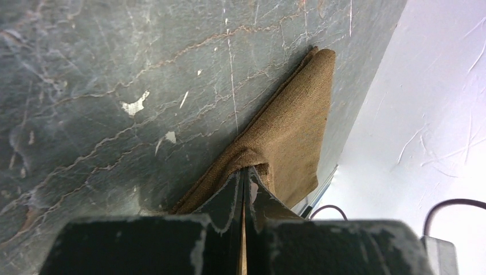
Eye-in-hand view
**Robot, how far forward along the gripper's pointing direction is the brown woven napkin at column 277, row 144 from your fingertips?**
3.0 centimeters.

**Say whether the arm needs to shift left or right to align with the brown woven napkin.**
Right.

